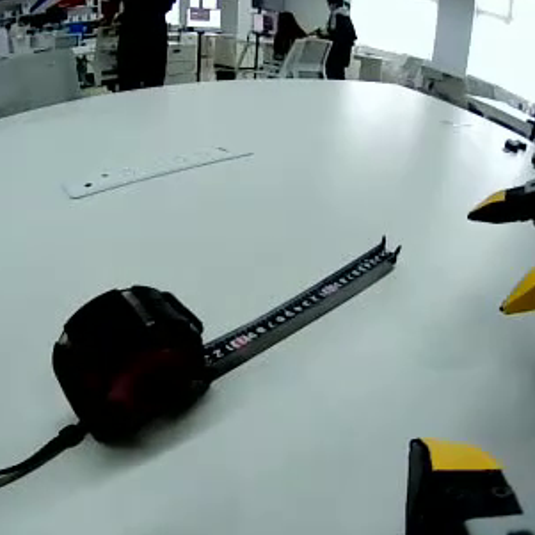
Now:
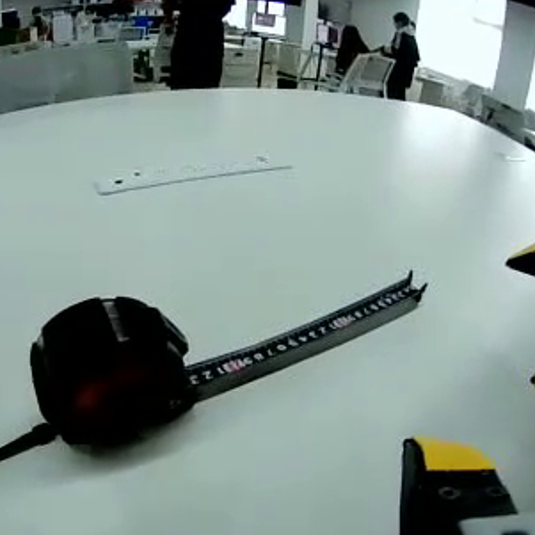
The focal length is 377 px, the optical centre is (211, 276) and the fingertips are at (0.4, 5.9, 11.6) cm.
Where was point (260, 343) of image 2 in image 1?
[260, 318]
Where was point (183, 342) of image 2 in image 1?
[199, 321]
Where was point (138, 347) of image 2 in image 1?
[163, 330]
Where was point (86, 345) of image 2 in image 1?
[114, 335]
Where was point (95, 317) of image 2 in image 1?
[118, 306]
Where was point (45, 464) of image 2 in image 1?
[76, 465]
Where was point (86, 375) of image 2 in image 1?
[117, 366]
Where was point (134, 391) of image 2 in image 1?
[161, 376]
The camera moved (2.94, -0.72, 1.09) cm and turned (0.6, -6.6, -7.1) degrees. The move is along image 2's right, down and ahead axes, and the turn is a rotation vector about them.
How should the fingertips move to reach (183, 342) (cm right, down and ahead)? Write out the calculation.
Match in image 1: (199, 321)
Lens distortion: small
Corrected for the turn = (199, 321) rotated by (-0.6, 6.6, 7.1) degrees = (237, 326)
Disparity in x = 237 − 183 = 54 px
Pixels from centre = 237 − 211 = 26 px
Depth = (focal length × move right − pixels from centre × move ahead) / disparity = (377 × 2.94 − 26 × 1.09) / 54 = (1108.38 − 28.34) / 54 = 1080.04 / 54 = 20.0 cm
Right of the camera = (x − centre x) × depth / focal length = (183 − 211) × 20.0 / 377 = -1.5 cm
Down from the camera = (y − centre y) × depth / focal length = (342 − 276) × 20.0 / 377 = 3.5 cm
From the fingertips = (right, down, depth) − fingertips = (-1.5, 3.5, 20.0) − (0.4, 5.9, 11.6) = (-1.9, -2.4, 8.4) cm
Is that point where the fingertips would close? no
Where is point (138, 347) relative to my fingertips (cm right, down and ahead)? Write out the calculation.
Match in image 1: (163, 330)
Lens distortion: small
Corrected for the turn = (163, 330) rotated by (-0.6, 6.6, 7.1) degrees = (200, 330)
Disparity in x = 200 − 138 = 62 px
Pixels from centre = 200 − 211 = -11 px
Depth = (focal length × move right − pixels from centre × move ahead) / disparity = (377 × 2.94 − (-11) × 1.09) / 62 = (1108.38 − (-11.99)) / 62 = 1120.37 / 62 = 18.1 cm
Right of the camera = (x − centre x) × depth / focal length = (138 − 211) × 18.1 / 377 = -3.5 cm
Down from the camera = (y − centre y) × depth / focal length = (347 − 276) × 18.1 / 377 = 3.4 cm
From the fingertips = (right, down, depth) − fingertips = (-3.5, 3.4, 18.1) − (0.4, 5.9, 11.6) = (-3.9, -2.5, 6.5) cm
Is that point where the fingertips would close? no
